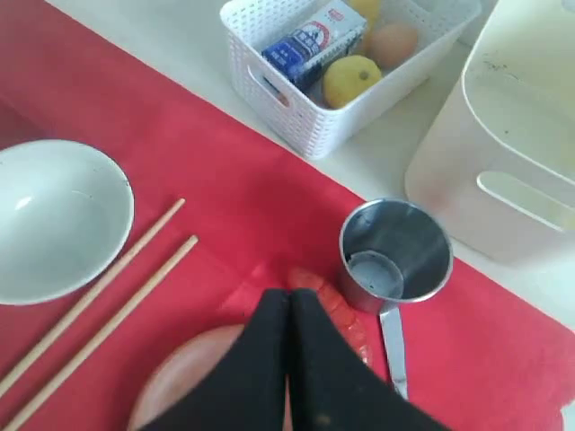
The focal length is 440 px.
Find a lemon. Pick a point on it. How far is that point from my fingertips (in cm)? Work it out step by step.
Where the fingertips would meet: pixel (291, 322), depth ≈ 12.0 cm
Lemon: pixel (350, 75), depth ≈ 39.5 cm
Ahead = object depth - fingertip depth = 39.5 - 12.0 = 27.5 cm
Right of the fingertips ≈ 5.7 cm
Down from the fingertips ≈ -14.2 cm
Total distance = √(ahead² + right² + down²) = √(27.5² + 5.7² + (-14.2)²) = 31.5 cm
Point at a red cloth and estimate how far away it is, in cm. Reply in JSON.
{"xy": [491, 365], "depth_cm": 35.0}
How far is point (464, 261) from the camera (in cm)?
39.2
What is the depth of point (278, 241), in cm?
37.9
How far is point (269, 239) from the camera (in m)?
0.380
